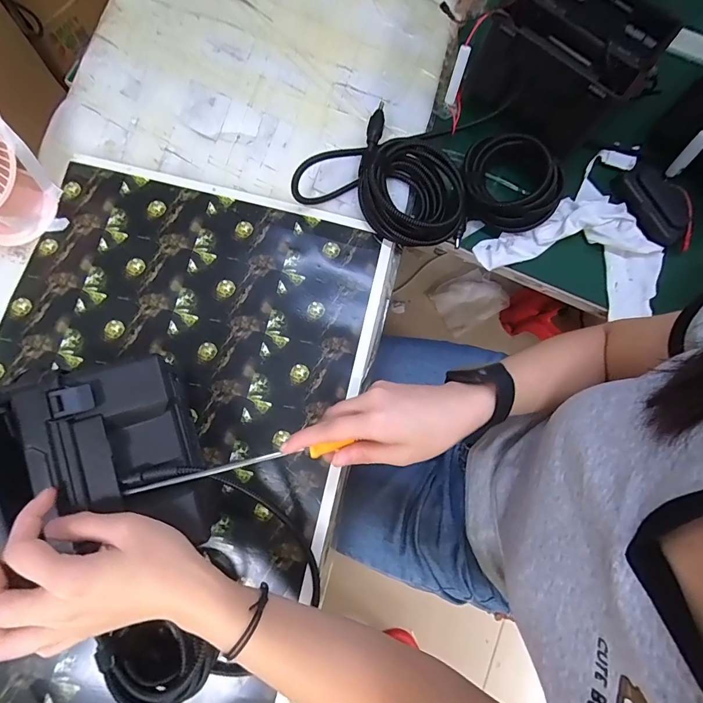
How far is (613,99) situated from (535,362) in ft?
0.953

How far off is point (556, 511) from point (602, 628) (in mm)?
72

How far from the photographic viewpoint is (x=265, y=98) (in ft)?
1.555

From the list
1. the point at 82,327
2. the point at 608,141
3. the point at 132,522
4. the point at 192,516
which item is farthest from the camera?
the point at 608,141

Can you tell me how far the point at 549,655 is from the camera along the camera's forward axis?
0.237m

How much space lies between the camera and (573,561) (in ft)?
0.811

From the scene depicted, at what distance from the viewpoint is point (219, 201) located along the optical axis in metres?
0.447

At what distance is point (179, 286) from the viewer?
42.7 cm

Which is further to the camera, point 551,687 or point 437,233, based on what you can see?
point 437,233

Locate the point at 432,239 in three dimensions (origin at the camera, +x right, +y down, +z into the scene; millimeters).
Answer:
(91, -125, 430)

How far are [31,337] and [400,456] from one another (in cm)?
40.5

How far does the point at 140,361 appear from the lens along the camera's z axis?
318 millimetres

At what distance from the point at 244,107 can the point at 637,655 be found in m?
0.598

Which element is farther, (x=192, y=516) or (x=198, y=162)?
(x=198, y=162)

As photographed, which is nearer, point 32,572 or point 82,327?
point 32,572

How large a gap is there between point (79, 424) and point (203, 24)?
50.9cm

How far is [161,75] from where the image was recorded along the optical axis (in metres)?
0.475

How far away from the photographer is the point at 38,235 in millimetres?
437

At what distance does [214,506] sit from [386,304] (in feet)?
0.930

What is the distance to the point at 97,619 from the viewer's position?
0.253 m

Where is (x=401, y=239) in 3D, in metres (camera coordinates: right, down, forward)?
(0.056, -0.127, 0.434)

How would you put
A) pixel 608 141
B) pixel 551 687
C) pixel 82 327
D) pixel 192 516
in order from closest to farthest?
1. pixel 551 687
2. pixel 192 516
3. pixel 82 327
4. pixel 608 141

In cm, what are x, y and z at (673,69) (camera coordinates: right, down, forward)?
(38.0, -33.2, 45.4)
